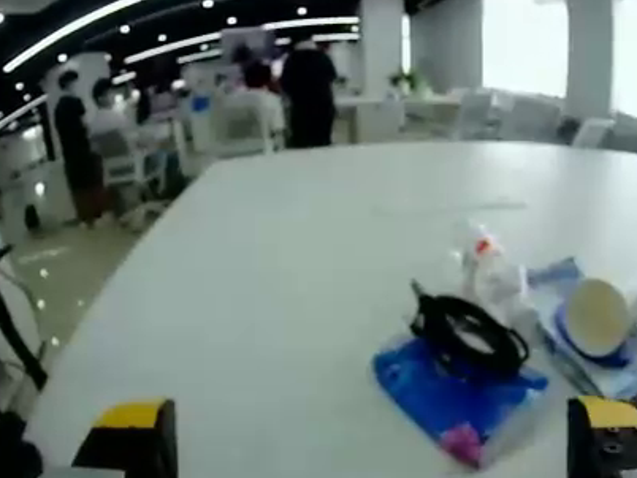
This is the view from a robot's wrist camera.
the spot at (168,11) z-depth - 3981 mm
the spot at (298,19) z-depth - 5497 mm
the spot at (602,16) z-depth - 1572 mm
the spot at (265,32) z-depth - 2862 mm
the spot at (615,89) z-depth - 1750 mm
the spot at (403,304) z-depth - 346 mm
